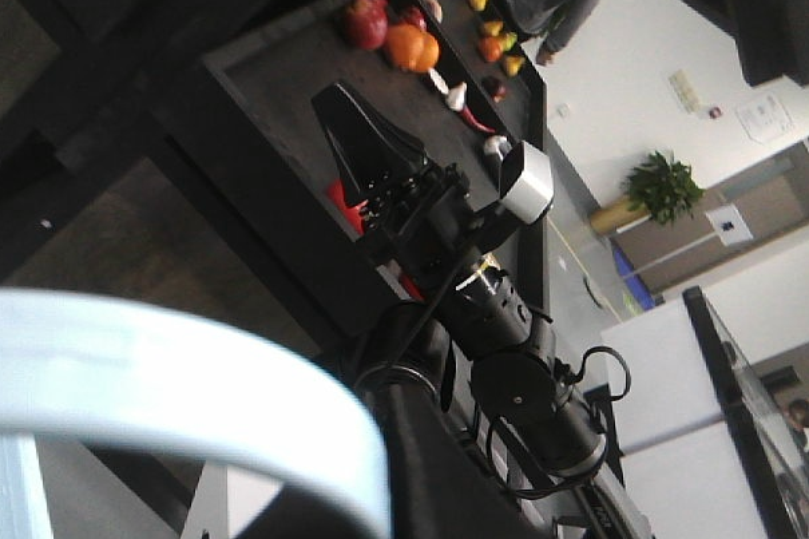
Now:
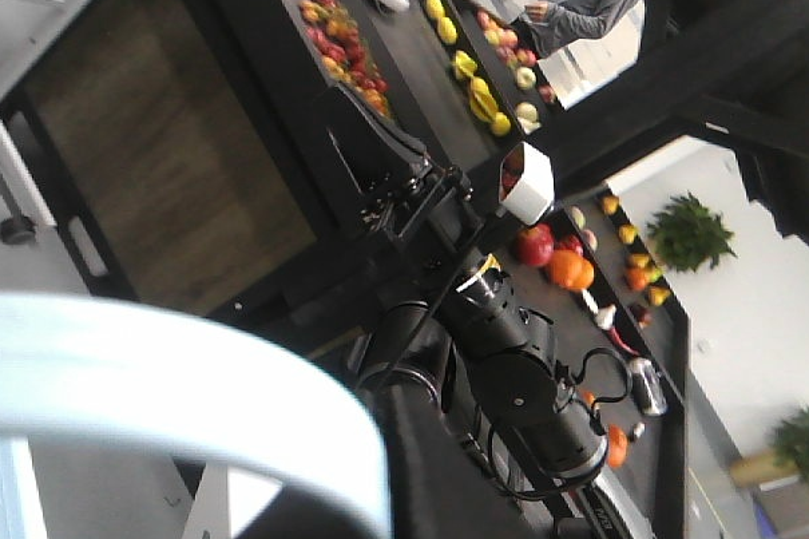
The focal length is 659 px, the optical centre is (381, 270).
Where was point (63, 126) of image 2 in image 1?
out of view
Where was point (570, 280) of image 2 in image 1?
[413, 60]
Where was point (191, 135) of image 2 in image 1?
out of view
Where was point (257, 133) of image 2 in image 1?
out of view
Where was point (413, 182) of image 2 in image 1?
moved
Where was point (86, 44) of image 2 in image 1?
out of view
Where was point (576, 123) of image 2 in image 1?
out of view
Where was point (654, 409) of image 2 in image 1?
hidden
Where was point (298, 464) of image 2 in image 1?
on the gripper
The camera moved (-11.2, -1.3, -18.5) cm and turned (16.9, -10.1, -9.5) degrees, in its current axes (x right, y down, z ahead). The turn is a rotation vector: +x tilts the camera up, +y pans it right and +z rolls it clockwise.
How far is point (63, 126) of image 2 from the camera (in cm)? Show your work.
Same point in image 1: out of view, so can't triangulate
Depth by eye ≈ 137.7 cm
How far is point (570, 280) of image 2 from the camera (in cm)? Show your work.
Same point in image 1: (413, 60)
Lens distortion: small
With the camera's turn undone = (413, 60) rotated by (-16.9, 10.1, 9.5) degrees = (546, 275)
Shift in x = 546 - 570 = -24 px
Pixels from centre = 546 - 381 = 165 px
Depth = (focal length × move right - pixels from centre × move ahead) / shift = (659 × (-11.2) - 165 × (-18.5)) / (-24) = (-7380.8 - (-3052.5)) / (-24) = -4328.3 / (-24) = 180.3 cm
